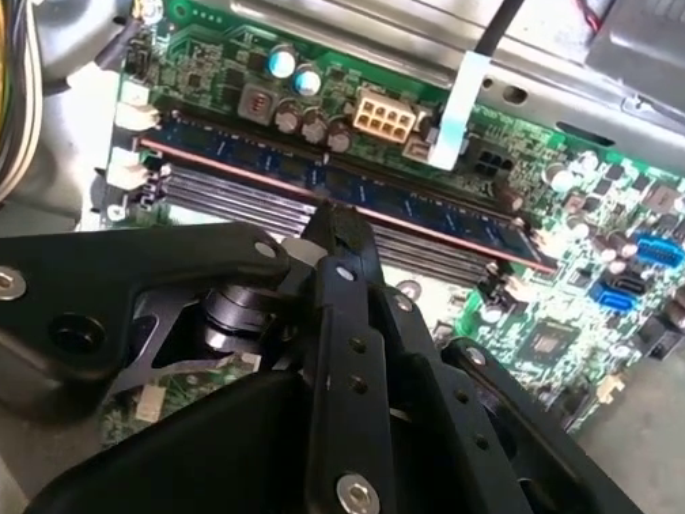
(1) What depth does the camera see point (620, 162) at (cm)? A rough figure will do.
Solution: 20 cm.
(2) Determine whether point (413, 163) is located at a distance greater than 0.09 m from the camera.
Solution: Yes
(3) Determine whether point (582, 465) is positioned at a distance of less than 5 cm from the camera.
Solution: No
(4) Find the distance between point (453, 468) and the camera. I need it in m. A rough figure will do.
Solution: About 0.08 m from the camera.
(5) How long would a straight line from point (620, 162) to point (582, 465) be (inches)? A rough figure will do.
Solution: 6 in
